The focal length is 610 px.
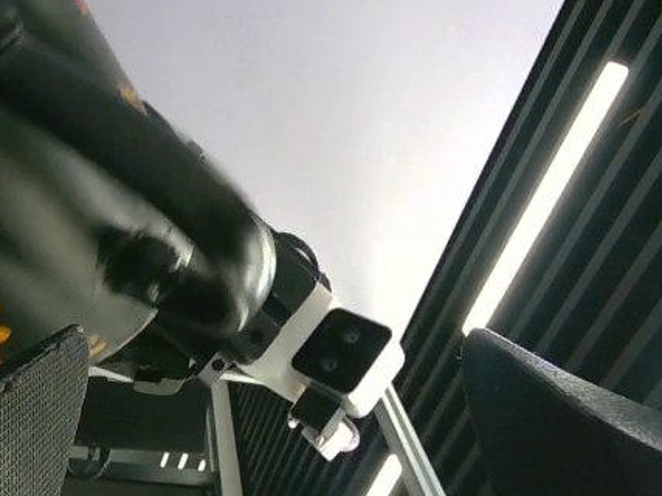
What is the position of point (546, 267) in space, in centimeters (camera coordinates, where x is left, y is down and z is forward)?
(-88.8, 8.2, 258.5)

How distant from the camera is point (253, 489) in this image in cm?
456.6

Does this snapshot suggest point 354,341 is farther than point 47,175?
Yes

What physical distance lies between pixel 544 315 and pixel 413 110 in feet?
6.60

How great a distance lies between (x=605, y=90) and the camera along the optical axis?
2436 millimetres

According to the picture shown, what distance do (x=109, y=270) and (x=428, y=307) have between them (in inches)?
129.67

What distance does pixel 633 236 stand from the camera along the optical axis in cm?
225.4

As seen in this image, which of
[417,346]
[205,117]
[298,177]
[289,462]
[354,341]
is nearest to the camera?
[354,341]

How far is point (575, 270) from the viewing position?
249.9cm

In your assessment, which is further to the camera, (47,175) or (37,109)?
(47,175)

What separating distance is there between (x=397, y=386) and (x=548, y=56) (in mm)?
1893

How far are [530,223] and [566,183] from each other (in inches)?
8.82

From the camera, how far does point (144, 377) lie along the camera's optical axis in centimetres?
41.1

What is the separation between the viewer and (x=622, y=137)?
2.41 meters

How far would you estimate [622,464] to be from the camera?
8.3 centimetres

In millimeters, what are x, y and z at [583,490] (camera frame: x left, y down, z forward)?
(-38, 37, 93)

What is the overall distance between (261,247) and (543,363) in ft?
0.21

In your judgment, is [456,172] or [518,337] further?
[518,337]

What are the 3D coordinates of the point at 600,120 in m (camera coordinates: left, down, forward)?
(-1.046, -0.497, 2.454)

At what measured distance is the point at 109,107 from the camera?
0.12m

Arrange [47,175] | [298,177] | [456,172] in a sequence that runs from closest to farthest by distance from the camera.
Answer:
[47,175], [298,177], [456,172]

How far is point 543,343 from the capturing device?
8.206 ft

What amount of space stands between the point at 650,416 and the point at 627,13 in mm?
2744
